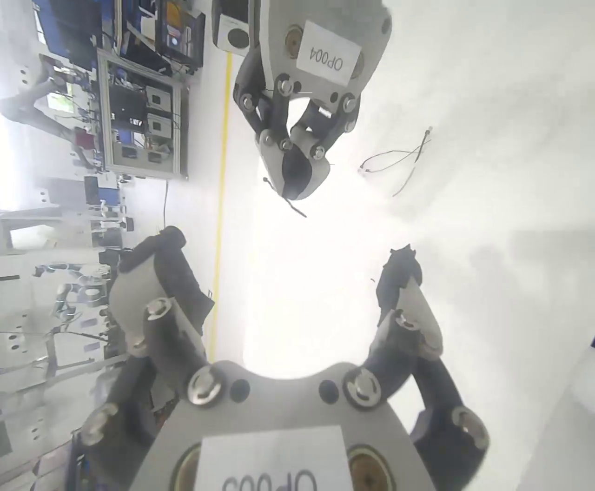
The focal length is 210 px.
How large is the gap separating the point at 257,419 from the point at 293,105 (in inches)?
21.26

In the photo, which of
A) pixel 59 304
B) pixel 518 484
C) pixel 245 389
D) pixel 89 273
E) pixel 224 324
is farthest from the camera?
pixel 89 273

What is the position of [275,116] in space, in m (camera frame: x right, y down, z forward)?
(-0.007, -0.077, 0.126)

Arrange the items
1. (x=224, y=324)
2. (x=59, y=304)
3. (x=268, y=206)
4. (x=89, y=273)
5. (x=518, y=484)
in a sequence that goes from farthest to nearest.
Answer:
(x=89, y=273) → (x=59, y=304) → (x=224, y=324) → (x=268, y=206) → (x=518, y=484)

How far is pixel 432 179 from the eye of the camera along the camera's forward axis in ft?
0.925

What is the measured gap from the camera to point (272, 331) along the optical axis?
575mm

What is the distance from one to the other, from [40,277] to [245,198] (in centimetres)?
383.4

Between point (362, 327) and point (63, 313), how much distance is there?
441.8 centimetres

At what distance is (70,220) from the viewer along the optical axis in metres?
4.205

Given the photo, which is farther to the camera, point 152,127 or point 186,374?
point 152,127

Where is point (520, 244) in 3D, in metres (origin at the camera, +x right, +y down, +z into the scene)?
(0.256, 0.000, 0.226)

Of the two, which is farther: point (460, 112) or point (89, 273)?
point (89, 273)

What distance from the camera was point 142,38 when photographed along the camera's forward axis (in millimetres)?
2258

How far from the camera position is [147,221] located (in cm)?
494.2

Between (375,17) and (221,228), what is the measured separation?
2405mm

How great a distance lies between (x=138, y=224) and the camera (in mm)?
5609

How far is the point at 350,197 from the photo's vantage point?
1.230ft

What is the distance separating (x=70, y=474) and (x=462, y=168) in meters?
5.623

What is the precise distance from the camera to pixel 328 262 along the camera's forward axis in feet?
1.376

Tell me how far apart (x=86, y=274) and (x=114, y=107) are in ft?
9.030

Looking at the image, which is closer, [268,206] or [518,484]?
[518,484]

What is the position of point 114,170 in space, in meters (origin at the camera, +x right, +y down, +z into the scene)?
(-2.155, -0.917, 2.605)

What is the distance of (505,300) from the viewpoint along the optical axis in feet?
0.778
